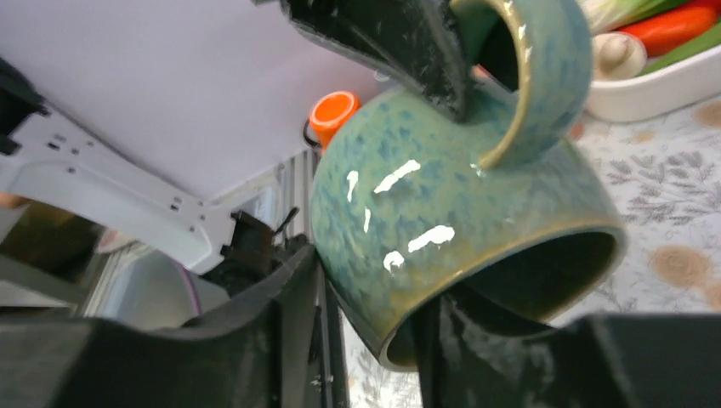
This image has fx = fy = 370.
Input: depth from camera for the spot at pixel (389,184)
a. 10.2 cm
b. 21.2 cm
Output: a
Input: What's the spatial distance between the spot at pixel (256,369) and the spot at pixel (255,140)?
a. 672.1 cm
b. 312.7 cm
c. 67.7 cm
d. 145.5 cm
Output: c
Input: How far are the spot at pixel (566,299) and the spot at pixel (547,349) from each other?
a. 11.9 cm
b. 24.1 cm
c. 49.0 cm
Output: a
